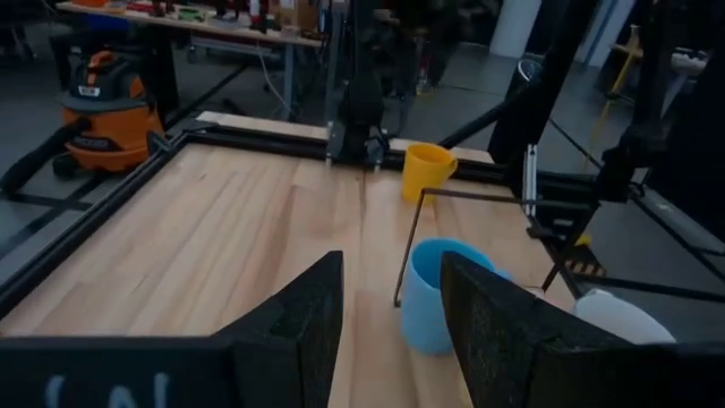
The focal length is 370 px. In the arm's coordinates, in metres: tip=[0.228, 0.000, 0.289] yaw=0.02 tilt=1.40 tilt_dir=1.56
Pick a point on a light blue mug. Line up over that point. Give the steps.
Light blue mug: pixel (424, 328)
Spot straight below the gripper: below the image
Gap right in the image ~ 0.083 m
Gap up in the image ~ 0.183 m
Image right, in the arm's axes = (cos(yaw), sin(yaw)) = (cos(0.02), sin(0.02)) = (1.000, 0.020)
Image up, in the arm's axes = (-sin(yaw), cos(yaw)) = (-0.020, 1.000)
Move = gap right * image right + gap up * image up = 0.083 * (1.000, 0.020) + 0.183 * (-0.020, 1.000) = (0.079, 0.185) m
Target = tip + move = (0.228, 0.000) + (0.079, 0.185) = (0.307, 0.185) m
Length of the move = sqrt(0.079**2 + 0.185**2) = 0.201 m
Lined up already (within 0.02 m)? 0.201 >= 0.02, so no
